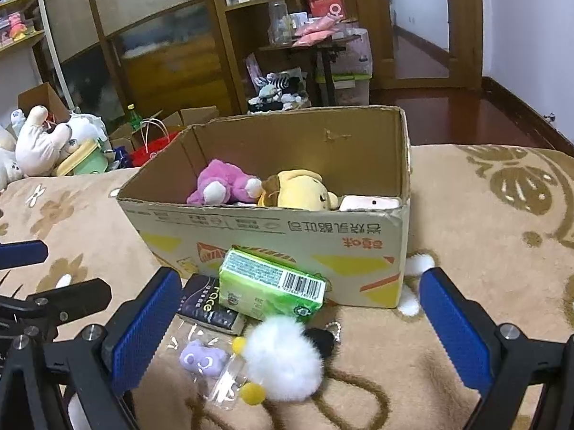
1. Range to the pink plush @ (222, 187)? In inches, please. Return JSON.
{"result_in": 10.6}
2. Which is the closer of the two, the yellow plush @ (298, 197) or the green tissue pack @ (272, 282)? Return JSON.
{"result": "green tissue pack"}
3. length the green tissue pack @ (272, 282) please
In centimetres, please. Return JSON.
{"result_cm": 7.5}
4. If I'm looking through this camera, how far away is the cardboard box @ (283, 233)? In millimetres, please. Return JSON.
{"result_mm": 189}
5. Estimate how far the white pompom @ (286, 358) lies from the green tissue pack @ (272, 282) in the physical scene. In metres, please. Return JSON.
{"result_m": 0.056}
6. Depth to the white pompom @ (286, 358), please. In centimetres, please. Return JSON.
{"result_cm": 15.9}
